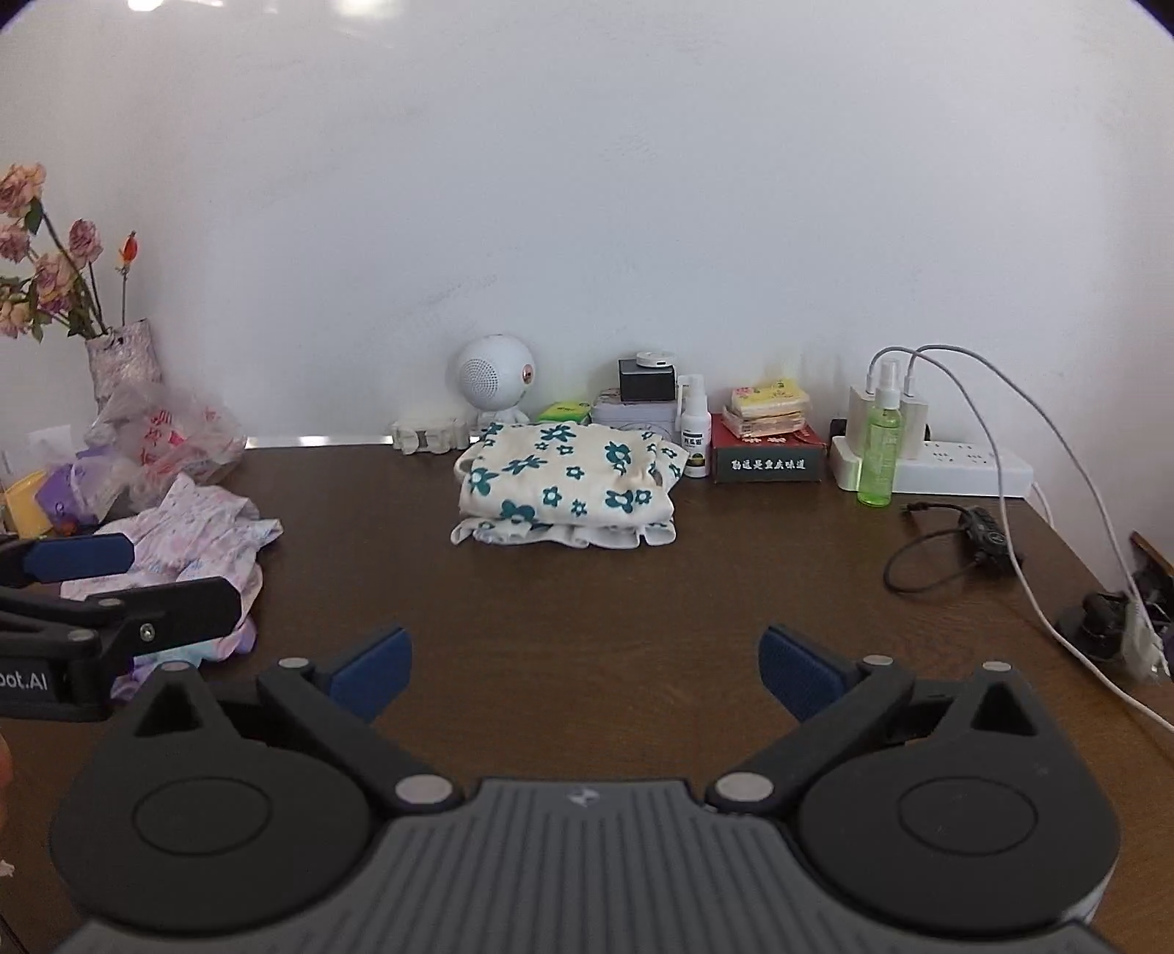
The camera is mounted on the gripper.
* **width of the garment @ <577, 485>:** 0.161 meters
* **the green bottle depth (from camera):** 0.413 meters
